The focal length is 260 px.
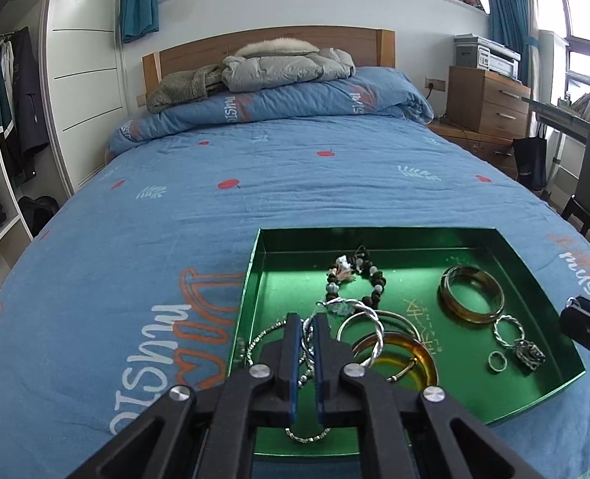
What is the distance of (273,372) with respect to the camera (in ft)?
0.254

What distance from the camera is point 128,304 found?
242 mm

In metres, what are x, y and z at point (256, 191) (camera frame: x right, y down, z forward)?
(-0.066, -0.084, 0.442)

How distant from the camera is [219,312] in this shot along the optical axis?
0.231 m

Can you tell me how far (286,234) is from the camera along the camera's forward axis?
282 mm

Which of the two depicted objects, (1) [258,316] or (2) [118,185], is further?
(2) [118,185]

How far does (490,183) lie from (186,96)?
45.66 inches

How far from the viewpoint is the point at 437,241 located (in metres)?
0.276

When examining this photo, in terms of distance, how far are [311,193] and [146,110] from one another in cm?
108.4

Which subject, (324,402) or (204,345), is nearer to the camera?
(324,402)

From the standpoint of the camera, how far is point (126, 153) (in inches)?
36.84

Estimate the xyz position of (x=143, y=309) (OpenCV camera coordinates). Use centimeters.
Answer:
(-16.2, 7.2, 23.6)

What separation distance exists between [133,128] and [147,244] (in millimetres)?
977

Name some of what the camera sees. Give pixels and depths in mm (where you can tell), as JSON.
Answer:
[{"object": "brown bangle", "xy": [471, 292]}, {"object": "bead bracelet", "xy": [359, 280]}, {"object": "green tray", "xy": [465, 361], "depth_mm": 164}, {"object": "twisted silver bangle", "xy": [374, 326]}, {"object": "blue bedcover", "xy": [268, 187], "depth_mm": 451}]

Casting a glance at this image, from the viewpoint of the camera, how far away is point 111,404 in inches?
5.77

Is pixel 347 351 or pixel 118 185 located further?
pixel 118 185

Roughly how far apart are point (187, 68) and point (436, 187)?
1.549 metres

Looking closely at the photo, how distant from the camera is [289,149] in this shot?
638mm
